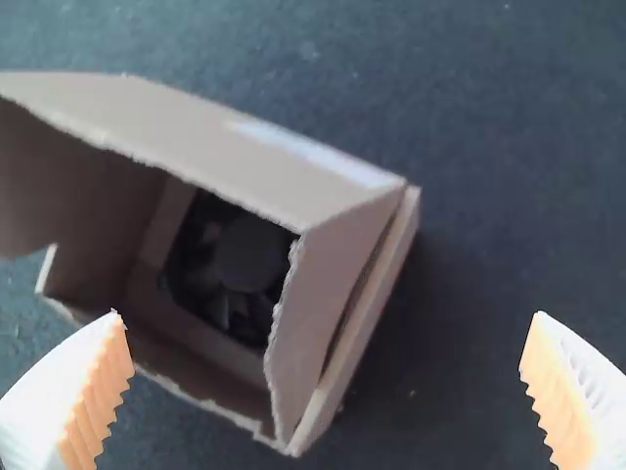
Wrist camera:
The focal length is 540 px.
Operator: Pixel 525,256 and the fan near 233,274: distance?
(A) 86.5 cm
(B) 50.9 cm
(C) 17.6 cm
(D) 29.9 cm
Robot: C
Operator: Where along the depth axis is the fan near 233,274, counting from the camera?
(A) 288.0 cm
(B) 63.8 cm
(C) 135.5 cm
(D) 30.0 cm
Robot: D
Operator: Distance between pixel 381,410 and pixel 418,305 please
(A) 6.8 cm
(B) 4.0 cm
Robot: A
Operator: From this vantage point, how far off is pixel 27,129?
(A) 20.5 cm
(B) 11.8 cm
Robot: A
